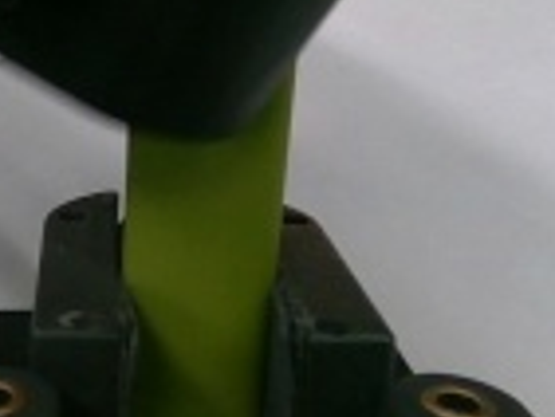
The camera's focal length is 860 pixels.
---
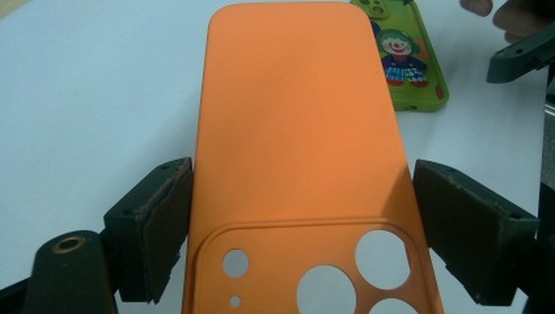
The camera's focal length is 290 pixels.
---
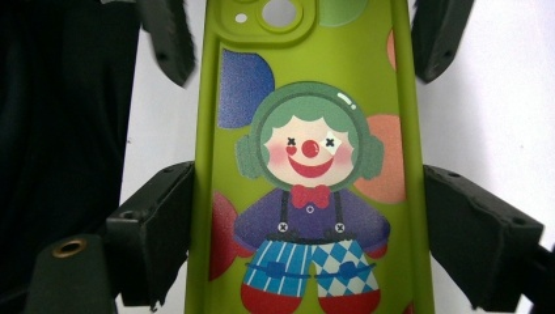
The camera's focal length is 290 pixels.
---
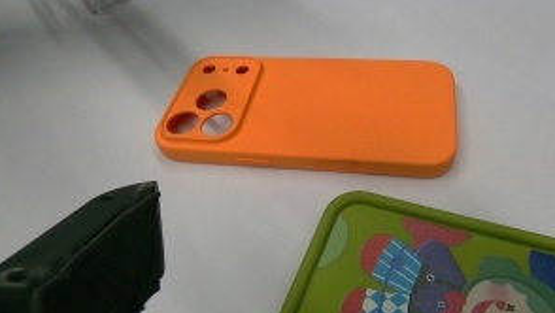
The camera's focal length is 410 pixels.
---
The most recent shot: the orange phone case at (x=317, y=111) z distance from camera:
21.0cm.
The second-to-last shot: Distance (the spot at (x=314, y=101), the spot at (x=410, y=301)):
6.2cm.
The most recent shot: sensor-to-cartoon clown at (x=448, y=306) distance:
13.6cm.
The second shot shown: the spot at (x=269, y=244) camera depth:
7.7cm.
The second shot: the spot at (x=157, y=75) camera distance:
25.5cm.
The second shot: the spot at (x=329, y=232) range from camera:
7.9cm.
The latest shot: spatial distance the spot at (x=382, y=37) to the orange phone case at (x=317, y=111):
8.8cm.
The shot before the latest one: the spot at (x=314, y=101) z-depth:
8.6cm.
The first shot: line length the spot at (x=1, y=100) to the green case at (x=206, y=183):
18.8cm.
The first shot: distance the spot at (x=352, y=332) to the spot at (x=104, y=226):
3.1cm.
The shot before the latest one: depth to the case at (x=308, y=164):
8.3cm.
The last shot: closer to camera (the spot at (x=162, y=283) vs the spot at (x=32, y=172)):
The spot at (x=162, y=283).
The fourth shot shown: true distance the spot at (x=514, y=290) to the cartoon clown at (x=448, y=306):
2.4cm.
